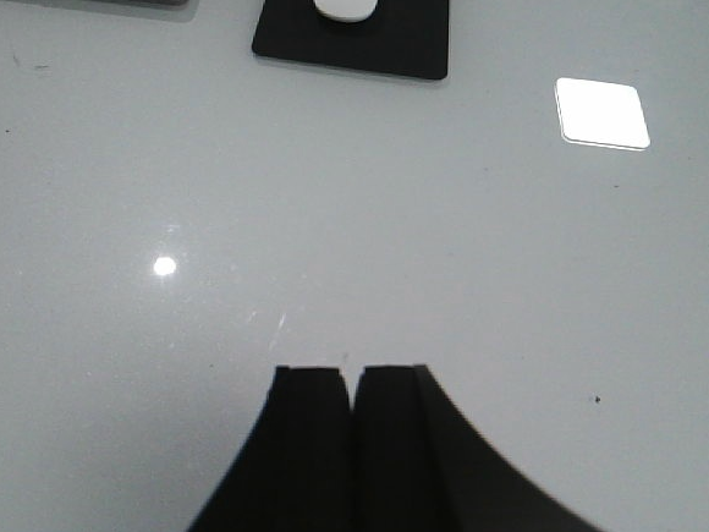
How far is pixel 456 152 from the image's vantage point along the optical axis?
45.5 centimetres

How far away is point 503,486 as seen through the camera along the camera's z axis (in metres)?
0.08

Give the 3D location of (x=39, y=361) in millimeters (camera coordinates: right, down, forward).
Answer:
(-177, 54, 340)

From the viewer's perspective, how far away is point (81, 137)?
16.82 inches

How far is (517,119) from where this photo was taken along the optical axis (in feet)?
1.57

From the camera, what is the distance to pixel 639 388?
36.7 cm

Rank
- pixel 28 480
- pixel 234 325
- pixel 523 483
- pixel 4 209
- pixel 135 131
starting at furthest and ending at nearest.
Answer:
1. pixel 135 131
2. pixel 4 209
3. pixel 234 325
4. pixel 28 480
5. pixel 523 483

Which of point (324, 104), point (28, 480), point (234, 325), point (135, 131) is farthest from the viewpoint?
point (324, 104)

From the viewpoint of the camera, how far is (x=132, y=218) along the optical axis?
0.40 metres

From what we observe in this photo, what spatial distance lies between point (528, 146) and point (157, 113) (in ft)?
0.93

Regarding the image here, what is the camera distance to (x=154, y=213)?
1.310ft

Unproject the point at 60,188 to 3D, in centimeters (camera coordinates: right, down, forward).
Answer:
(-19.7, -5.2, 40.2)

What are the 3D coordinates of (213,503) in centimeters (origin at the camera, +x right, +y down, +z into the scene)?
(-1.8, 3.0, 7.6)

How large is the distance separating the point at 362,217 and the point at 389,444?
1.071 feet

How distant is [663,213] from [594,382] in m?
0.15

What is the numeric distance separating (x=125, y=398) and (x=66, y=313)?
0.218ft

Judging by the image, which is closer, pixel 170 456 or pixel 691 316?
pixel 170 456

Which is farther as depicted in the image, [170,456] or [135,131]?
[135,131]

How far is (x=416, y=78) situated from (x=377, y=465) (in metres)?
0.45

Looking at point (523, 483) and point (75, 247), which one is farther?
point (75, 247)

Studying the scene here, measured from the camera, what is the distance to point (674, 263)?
1.373 ft

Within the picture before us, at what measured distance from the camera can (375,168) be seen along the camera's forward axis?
0.44 metres

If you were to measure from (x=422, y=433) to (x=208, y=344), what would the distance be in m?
0.28
